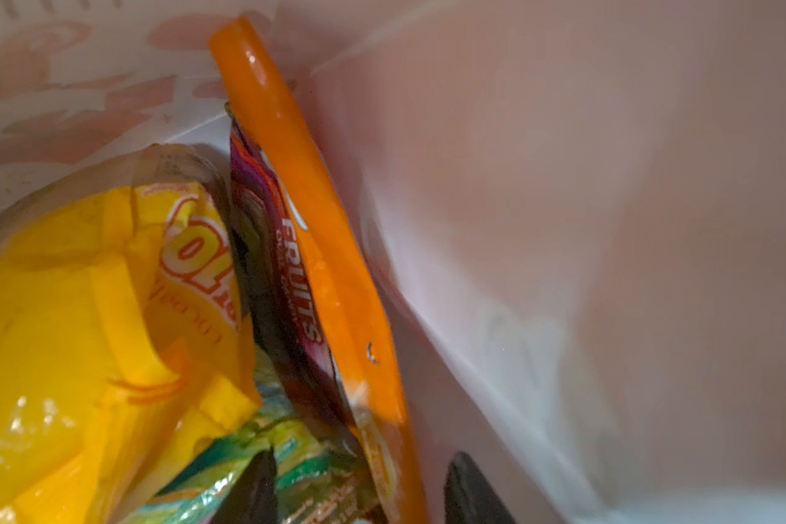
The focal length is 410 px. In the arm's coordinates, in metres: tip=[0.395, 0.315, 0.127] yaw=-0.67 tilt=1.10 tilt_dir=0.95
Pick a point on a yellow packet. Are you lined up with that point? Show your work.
Yellow packet: pixel (7, 375)
Where the gripper would land, going straight down: (358, 469)
Gap right in the image ~ -0.054 m
Gap up in the image ~ 0.009 m
Image right, in the arm's axes = (cos(yaw), sin(yaw)) = (cos(-0.67), sin(-0.67)) = (0.784, -0.621)
Image up, in the arm's axes = (-sin(yaw), cos(yaw)) = (0.621, 0.784)
Move = gap right * image right + gap up * image up = -0.054 * (0.784, -0.621) + 0.009 * (0.621, 0.784) = (-0.037, 0.041) m
Target = tip + move = (0.395, 0.315) + (-0.037, 0.041) = (0.358, 0.356) m
Distance to move = sqrt((-0.037)**2 + 0.041**2) = 0.055 m
Lined up (within 0.02 m)? 0.055 >= 0.02, so no
